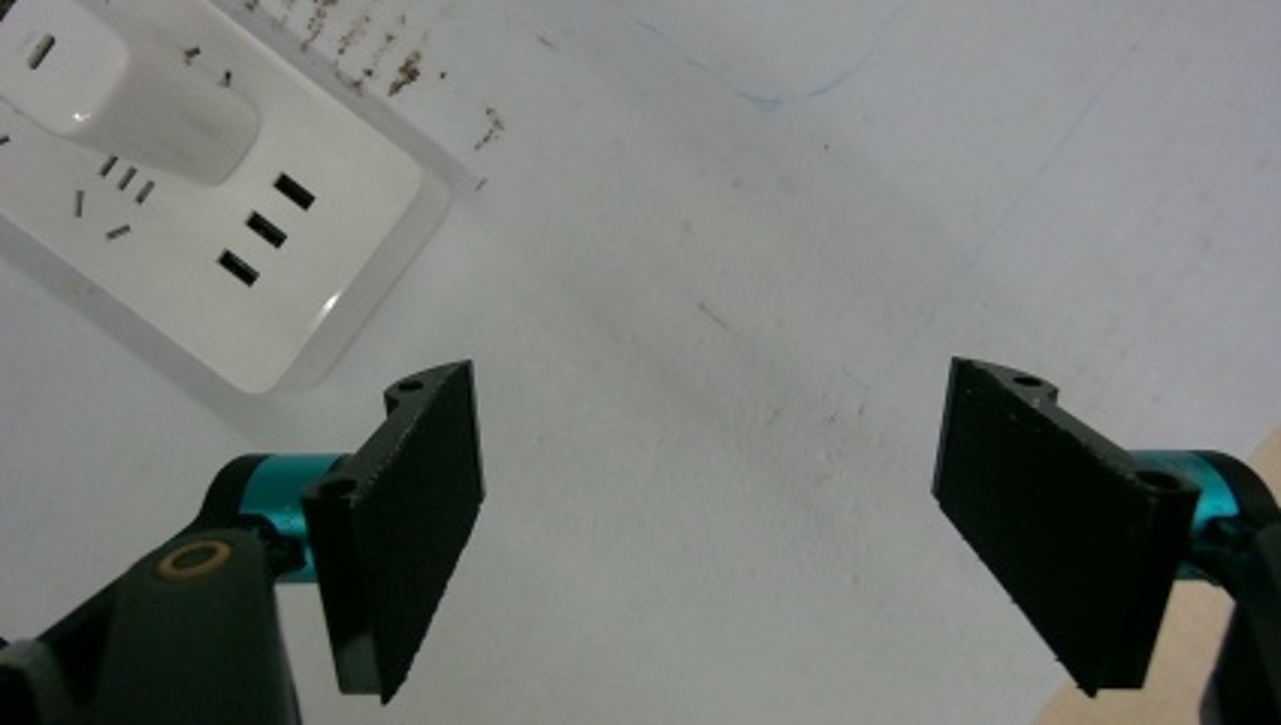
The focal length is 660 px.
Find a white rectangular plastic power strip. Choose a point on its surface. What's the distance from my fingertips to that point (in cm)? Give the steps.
Where the fingertips would meet: pixel (691, 400), depth ≈ 11.2 cm
White rectangular plastic power strip: pixel (219, 194), depth ≈ 19.0 cm
Ahead = object depth - fingertip depth = 19.0 - 11.2 = 7.8 cm
Right of the fingertips ≈ -13.1 cm
Down from the fingertips ≈ -5.5 cm
Distance = √(ahead² + right² + down²) = √(7.8² + (-13.1)² + (-5.5)²) = 16.2 cm
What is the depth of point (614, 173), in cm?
22.0
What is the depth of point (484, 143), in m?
0.219
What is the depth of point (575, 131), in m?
0.219
